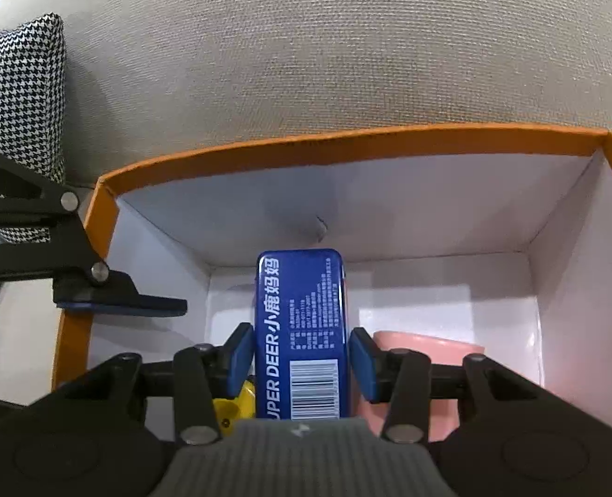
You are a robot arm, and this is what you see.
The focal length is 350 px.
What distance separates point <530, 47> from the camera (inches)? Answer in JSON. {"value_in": 5.5}
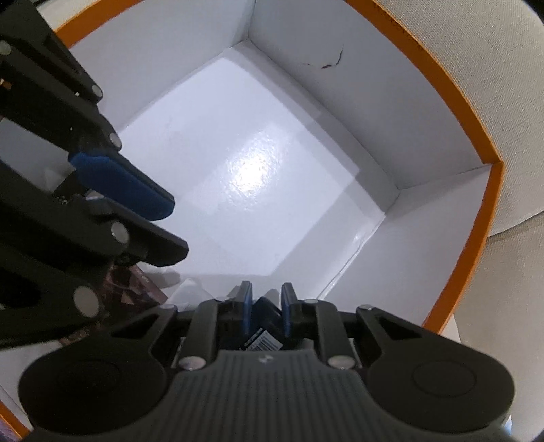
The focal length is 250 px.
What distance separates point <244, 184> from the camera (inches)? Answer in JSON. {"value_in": 7.2}
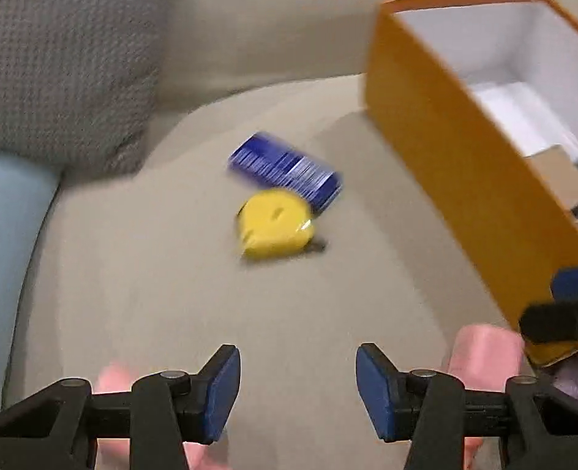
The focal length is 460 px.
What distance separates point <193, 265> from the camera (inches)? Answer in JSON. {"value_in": 13.2}
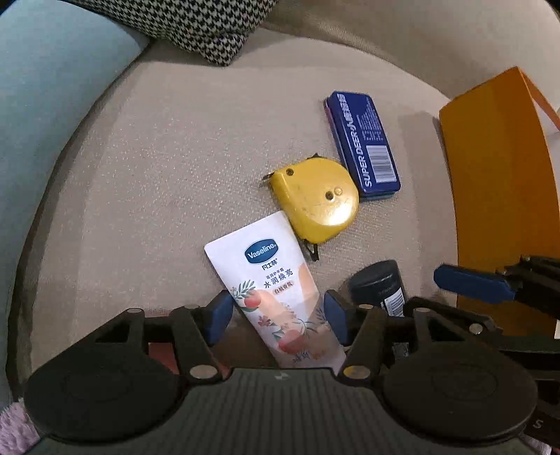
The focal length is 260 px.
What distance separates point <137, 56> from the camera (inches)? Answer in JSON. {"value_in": 5.9}
